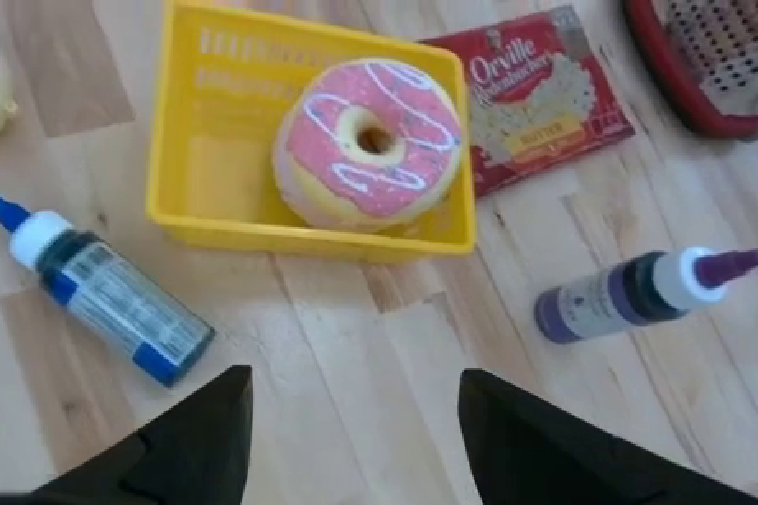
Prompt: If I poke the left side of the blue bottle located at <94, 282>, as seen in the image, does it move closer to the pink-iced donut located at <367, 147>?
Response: yes

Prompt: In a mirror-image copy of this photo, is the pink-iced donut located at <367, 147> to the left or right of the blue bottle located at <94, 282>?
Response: left

